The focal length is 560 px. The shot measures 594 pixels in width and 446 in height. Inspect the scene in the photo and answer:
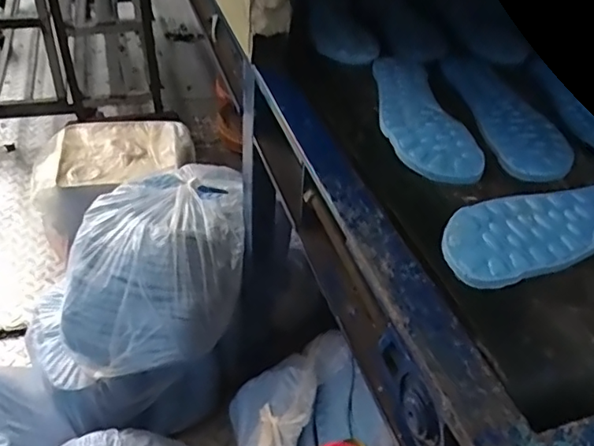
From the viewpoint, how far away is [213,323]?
2.880ft

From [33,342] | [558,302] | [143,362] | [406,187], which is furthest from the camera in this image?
[33,342]

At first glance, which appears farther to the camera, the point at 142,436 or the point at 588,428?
the point at 142,436

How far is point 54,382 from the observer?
906 millimetres

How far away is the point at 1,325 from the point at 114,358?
0.485 metres

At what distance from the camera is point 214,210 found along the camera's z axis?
892mm

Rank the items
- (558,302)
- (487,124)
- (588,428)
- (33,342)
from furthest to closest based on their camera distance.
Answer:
(33,342) > (487,124) > (558,302) > (588,428)

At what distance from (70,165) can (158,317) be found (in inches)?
17.54

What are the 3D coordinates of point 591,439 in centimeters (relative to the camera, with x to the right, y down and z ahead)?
(16.7, 12.3, 31.6)

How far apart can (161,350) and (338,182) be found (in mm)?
505

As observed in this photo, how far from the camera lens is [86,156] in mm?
1168

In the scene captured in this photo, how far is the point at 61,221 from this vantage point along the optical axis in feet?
3.616

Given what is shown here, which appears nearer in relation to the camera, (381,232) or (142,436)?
(381,232)

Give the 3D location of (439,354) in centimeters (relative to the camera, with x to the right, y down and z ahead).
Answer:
(9.2, 8.4, 35.6)

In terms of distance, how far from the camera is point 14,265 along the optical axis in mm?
1288

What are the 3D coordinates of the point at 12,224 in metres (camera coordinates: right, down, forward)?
(-0.777, 0.005, 1.517)

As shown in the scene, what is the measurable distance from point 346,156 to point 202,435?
744 mm

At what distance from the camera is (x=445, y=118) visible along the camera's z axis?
59.1 cm

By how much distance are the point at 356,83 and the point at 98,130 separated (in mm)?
780

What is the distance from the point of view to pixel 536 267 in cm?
41.8

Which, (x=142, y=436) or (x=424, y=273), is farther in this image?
(x=142, y=436)

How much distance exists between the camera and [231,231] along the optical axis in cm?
87.0

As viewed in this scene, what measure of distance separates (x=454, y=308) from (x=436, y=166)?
0.173 metres
